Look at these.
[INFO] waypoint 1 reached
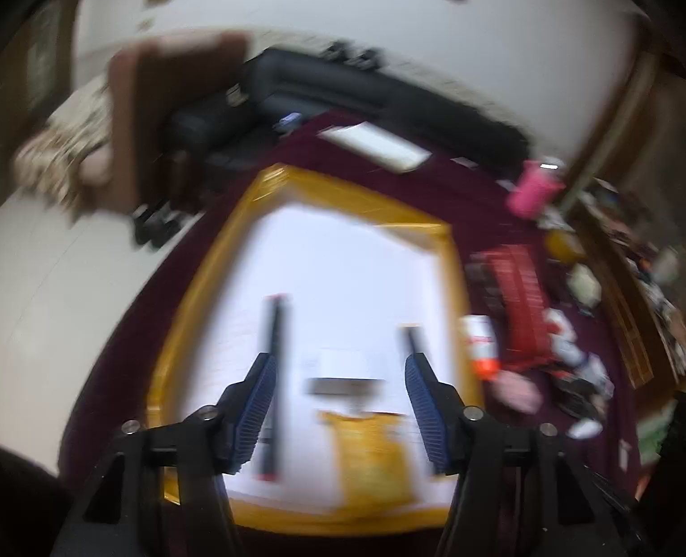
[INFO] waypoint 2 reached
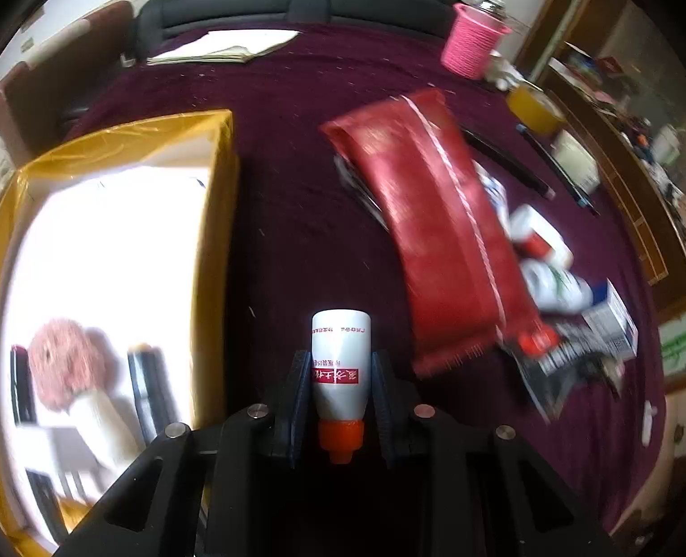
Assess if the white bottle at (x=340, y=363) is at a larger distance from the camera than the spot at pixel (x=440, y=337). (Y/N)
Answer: N
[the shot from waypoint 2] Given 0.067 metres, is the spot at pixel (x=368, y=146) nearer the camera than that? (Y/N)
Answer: N
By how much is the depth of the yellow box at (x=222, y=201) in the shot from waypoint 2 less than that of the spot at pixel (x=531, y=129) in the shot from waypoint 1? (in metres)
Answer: 1.172 metres
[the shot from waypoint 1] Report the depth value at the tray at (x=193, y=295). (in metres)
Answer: 0.175 metres
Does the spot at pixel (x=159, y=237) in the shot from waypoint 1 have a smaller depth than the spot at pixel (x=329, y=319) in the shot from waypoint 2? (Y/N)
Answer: N
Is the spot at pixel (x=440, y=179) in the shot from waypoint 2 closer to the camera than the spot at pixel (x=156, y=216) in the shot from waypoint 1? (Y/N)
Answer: Y
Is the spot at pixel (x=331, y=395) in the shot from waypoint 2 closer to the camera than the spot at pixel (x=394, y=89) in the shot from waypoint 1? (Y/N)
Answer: Y
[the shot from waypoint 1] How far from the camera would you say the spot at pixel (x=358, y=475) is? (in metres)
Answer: 0.134 metres
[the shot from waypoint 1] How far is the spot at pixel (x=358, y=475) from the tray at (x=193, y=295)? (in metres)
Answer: 0.162 metres
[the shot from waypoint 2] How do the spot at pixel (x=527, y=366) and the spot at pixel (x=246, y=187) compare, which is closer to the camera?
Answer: The spot at pixel (x=527, y=366)
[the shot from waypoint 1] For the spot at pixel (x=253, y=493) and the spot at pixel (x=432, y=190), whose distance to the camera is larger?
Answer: The spot at pixel (x=432, y=190)
